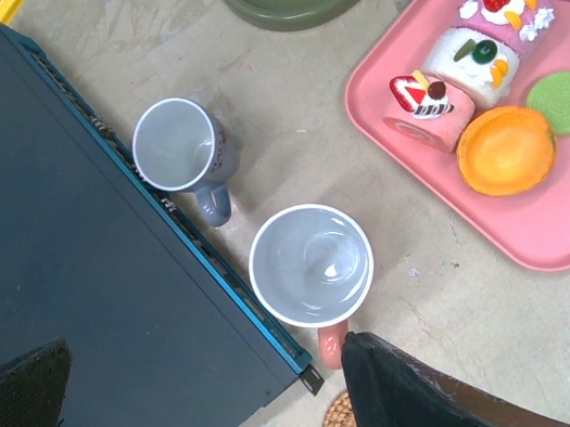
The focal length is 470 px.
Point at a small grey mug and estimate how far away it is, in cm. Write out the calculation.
Location: (188, 159)
Edge pixels: (169, 190), (217, 121)
Size in the image = √((217 − 169)² + (190 − 121)²) = 84 px
True size ≈ 6.3 cm
Distance = focal length × true size / size in the image = 470 × 6.3 / 84 = 35.2 cm
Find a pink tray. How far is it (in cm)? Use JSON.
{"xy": [548, 224], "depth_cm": 34.1}
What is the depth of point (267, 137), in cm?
41.2
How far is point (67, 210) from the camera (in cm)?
43.8
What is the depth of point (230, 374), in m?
0.392
